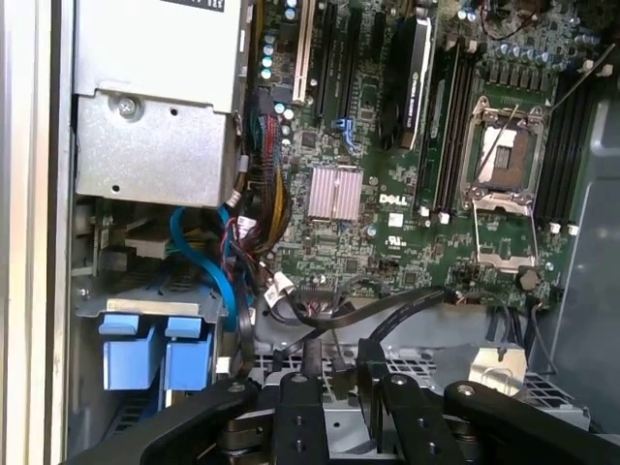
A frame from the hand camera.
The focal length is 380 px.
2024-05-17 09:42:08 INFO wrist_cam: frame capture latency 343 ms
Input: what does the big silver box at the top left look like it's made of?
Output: it looks like it's made of metal.
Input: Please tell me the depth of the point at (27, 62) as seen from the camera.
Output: 15.0 cm
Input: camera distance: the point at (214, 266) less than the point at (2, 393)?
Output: nope
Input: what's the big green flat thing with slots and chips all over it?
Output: a motherboard
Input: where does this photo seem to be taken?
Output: it's looking into an opened desktop computer or server case.
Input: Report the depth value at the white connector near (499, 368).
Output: 29.1 cm
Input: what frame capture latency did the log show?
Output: the log shows a frame capture latency of 343 ms.
